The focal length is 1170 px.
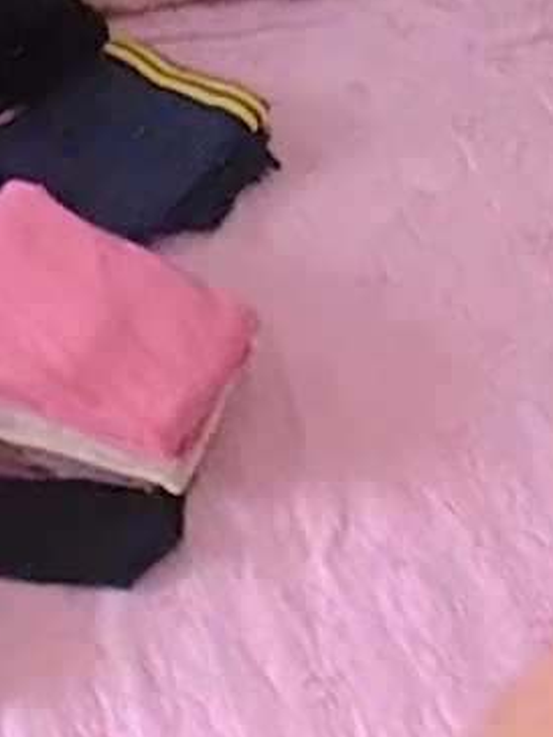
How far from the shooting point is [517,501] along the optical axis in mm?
1027

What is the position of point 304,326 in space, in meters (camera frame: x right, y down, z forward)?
(0.027, -0.041, 1.151)

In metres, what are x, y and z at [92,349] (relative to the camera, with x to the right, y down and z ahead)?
(-0.151, -0.016, 0.955)

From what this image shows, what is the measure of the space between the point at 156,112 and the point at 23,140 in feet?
0.510

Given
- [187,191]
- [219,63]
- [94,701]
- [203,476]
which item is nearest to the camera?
[94,701]

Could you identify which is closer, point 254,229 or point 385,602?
point 385,602

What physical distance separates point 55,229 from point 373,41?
586 mm

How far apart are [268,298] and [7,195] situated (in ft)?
0.894

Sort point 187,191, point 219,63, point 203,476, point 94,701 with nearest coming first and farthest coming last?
point 94,701 < point 203,476 < point 187,191 < point 219,63

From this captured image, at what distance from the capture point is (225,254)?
121.4cm

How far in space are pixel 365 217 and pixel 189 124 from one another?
215 millimetres

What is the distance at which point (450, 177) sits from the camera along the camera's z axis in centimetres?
129.0

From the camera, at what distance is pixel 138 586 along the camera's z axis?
0.951 m

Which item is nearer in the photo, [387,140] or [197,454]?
[197,454]

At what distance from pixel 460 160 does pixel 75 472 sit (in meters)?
0.583

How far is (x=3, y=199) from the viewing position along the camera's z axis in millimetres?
1062

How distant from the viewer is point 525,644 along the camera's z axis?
0.933 metres

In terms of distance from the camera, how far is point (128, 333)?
964mm

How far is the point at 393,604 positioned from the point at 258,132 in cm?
56.1

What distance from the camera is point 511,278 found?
1196 mm

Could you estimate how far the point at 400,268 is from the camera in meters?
1.209

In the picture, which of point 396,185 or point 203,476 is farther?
point 396,185

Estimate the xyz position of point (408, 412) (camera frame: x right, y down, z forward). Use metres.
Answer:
(0.126, 0.042, 1.140)
